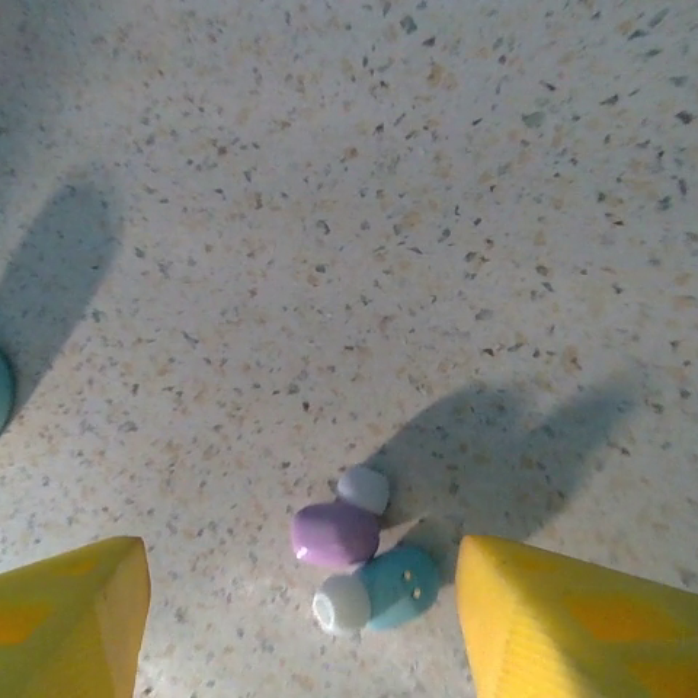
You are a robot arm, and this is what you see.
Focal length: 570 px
Question: Estimate how much forward motion is left before the fingertips come level with the lilac earbud @ x=335, y=534.
Answer: Approx. 1.1 in.

Question: How much farther forward along the gripper's pointing direction is the blue earbud @ x=400, y=586 than the fingertips?
Answer: 0.7 in.

Question: I need to point straight at the blue earbud @ x=400, y=586. How much left/right, how much up/down?
Answer: The move is 0.8 in right and 0.9 in down.

Question: sideways offset the lilac earbud @ x=335, y=534 vs gripper
Answer: It's 0.3 in right.

